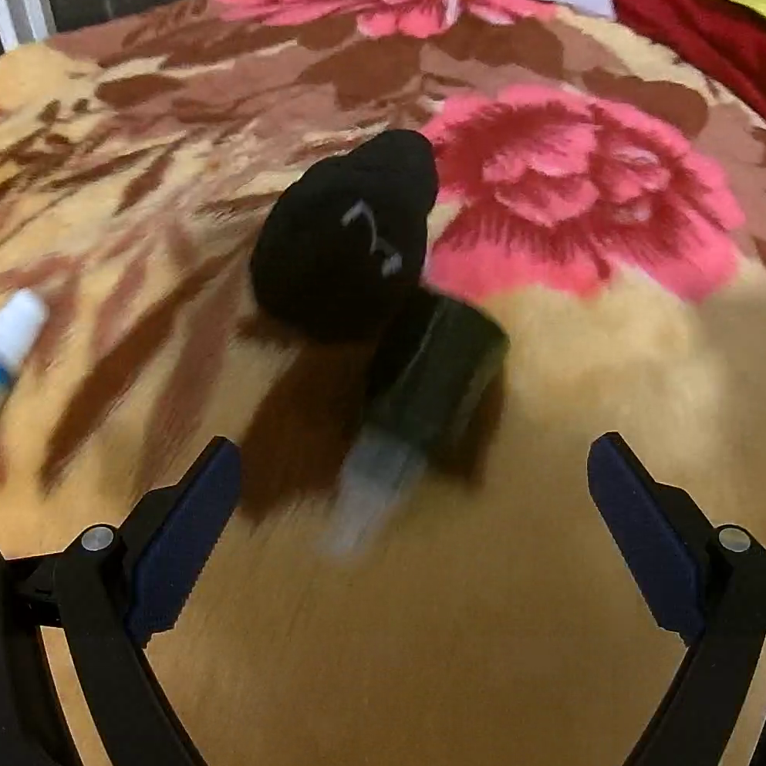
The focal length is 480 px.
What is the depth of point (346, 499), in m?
0.124
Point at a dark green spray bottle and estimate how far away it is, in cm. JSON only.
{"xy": [426, 391], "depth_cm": 13.4}
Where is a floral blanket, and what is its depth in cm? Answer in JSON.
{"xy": [415, 626], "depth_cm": 10.9}
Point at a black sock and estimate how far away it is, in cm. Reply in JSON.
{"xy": [349, 237], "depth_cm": 13.0}
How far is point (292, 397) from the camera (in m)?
0.150
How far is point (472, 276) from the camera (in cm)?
18.2
